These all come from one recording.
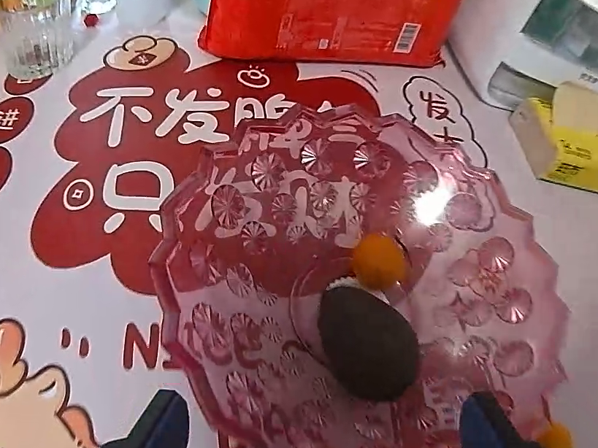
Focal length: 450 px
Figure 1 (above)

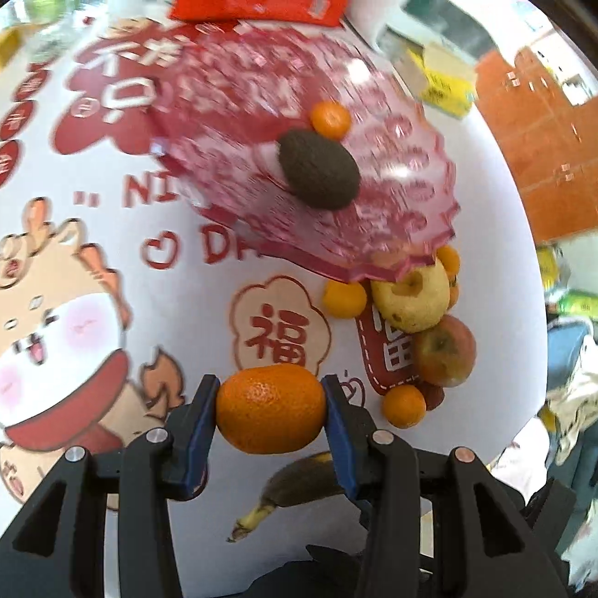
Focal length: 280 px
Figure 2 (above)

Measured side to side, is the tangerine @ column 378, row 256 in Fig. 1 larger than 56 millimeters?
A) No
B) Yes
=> A)
